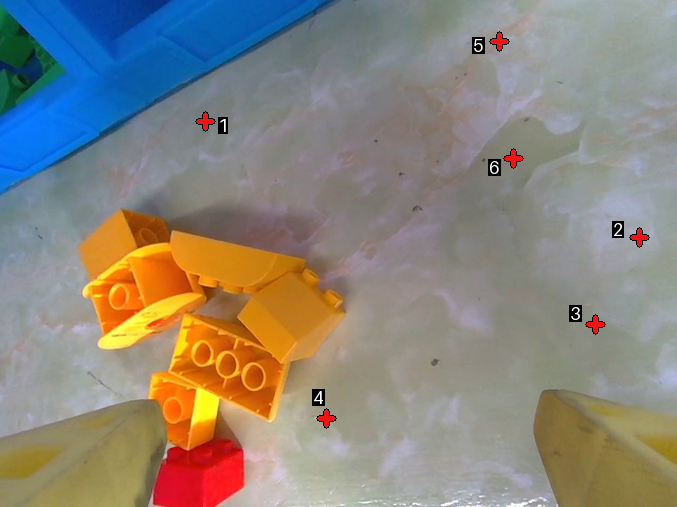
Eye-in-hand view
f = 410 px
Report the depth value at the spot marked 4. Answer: 8.0 in.
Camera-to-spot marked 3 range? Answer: 6.5 in.
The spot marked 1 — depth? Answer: 9.9 in.
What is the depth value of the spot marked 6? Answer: 7.2 in.
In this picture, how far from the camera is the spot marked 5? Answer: 7.5 in.
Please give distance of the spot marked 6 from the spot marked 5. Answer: 2.3 in.
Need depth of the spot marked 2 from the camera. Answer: 6.4 in.
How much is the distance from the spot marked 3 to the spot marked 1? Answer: 9.1 in.
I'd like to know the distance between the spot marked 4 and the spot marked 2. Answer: 6.3 in.
